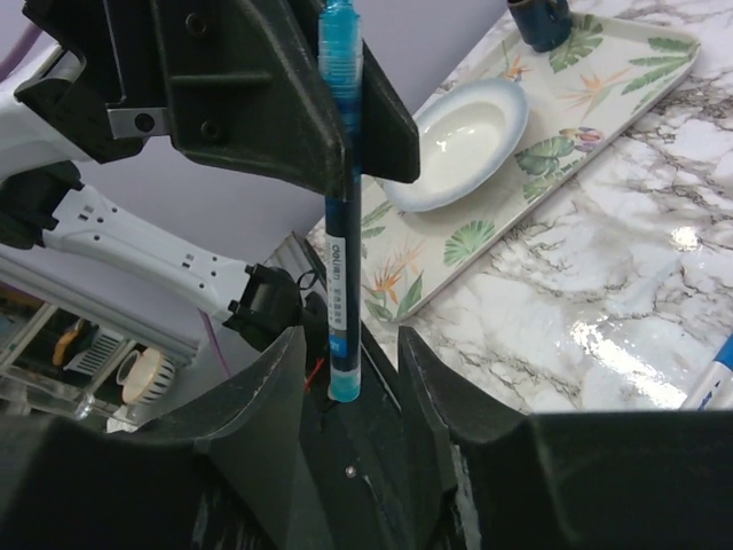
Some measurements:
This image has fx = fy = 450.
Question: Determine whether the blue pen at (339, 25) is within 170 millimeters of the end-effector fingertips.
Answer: Yes

